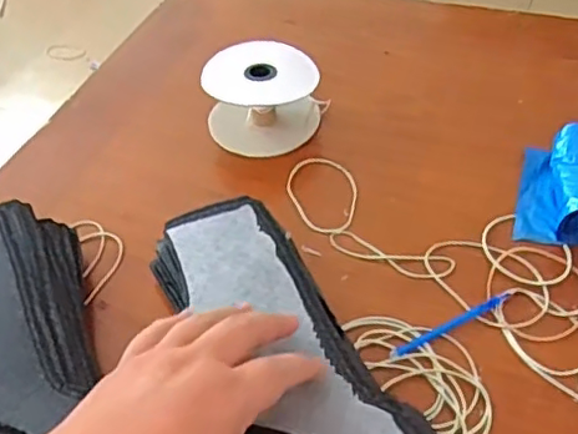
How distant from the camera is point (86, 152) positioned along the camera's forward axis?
2.074 ft

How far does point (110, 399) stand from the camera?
325 millimetres

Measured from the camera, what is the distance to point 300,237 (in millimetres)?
546

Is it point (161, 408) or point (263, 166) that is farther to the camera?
point (263, 166)

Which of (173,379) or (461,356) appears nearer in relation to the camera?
(173,379)

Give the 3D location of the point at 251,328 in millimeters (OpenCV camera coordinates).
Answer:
(-20, 59, 371)

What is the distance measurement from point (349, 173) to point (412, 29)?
0.234 m

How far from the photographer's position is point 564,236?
0.519m

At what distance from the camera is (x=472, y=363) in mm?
461

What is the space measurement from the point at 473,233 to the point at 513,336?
0.092m

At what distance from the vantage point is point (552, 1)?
1655mm

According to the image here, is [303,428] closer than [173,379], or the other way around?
[173,379]

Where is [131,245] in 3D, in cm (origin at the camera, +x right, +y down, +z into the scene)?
(-12.5, 2.2, 55.3)

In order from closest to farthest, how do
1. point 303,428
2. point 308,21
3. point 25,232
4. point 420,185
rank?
1. point 303,428
2. point 25,232
3. point 420,185
4. point 308,21

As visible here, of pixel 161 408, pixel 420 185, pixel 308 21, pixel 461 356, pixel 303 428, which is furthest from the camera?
pixel 308 21

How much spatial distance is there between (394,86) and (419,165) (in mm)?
119

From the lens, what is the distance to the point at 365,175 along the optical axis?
59.1 centimetres

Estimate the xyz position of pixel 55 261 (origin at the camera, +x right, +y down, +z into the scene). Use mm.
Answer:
(-168, 32, 502)

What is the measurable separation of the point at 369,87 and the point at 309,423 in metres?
0.387

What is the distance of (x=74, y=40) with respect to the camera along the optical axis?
5.329ft

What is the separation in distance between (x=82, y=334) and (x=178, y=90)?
300 mm

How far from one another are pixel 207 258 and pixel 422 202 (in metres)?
0.194

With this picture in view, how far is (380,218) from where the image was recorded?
1.831 feet
